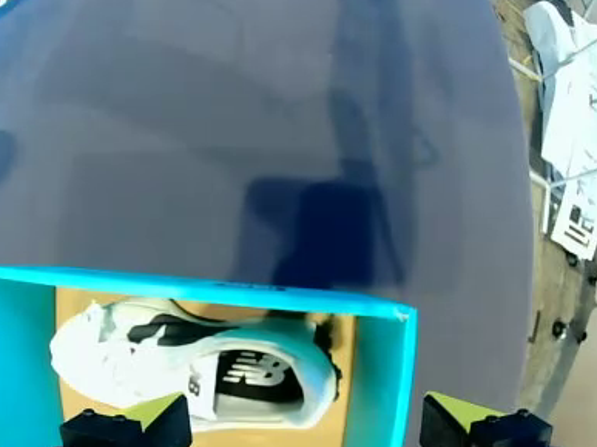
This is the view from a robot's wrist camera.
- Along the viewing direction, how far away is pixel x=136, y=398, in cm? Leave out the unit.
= 21.7
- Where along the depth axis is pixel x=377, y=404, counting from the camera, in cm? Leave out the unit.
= 22.0
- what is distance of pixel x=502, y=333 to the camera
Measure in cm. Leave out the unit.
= 32.6
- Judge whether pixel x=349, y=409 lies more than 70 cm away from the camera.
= No
